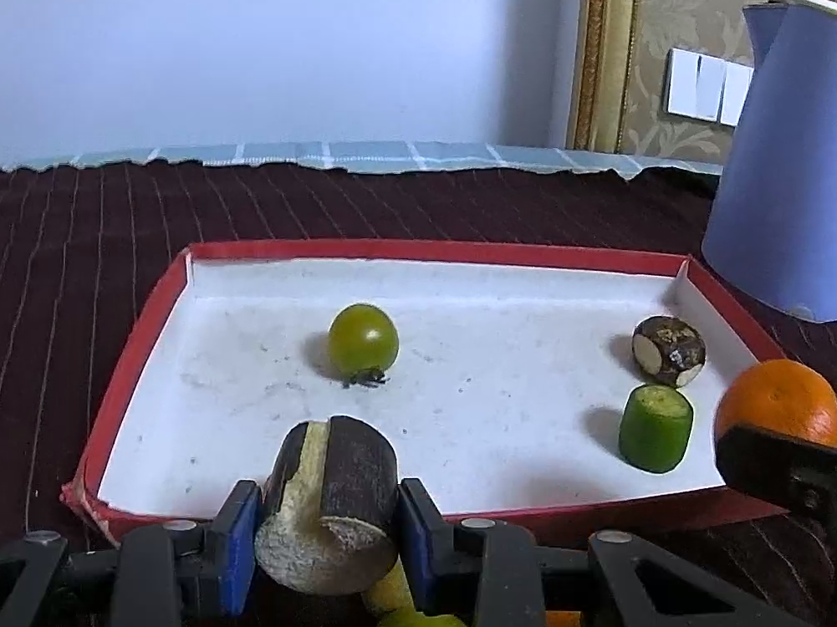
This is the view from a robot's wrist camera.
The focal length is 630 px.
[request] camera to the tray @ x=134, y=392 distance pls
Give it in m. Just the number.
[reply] 0.258
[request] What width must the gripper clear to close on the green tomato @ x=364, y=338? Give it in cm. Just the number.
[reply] 3.4
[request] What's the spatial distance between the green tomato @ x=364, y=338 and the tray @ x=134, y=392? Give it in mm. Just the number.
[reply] 105
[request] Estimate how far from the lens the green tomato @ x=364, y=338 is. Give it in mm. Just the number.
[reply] 285
